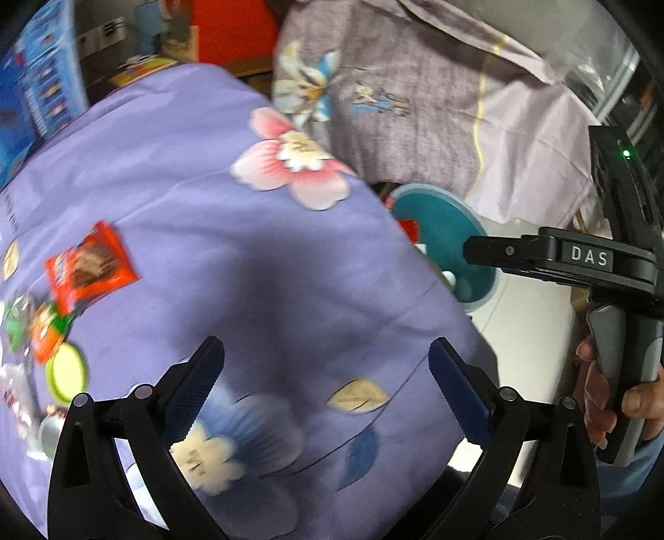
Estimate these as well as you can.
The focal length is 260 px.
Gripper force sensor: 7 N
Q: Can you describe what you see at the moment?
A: I see a purple flowered cloth with some small wrapped items at the left, a teal bin on the floor beyond it, and a hand holding a black device at the right.
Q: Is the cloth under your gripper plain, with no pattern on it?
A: No, it isn't plain.
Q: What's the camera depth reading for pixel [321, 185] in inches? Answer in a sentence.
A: By my estimate, pixel [321, 185] is 10.2 inches from the camera.
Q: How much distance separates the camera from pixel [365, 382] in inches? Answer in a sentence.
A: Looking through the camera, pixel [365, 382] is about 7.4 inches away.
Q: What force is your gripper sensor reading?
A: 7 N
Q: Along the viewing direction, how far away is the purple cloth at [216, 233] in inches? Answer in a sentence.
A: The z-distance from the camera to the purple cloth at [216, 233] is 8.6 inches.
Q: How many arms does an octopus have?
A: An octopus has eight arms.
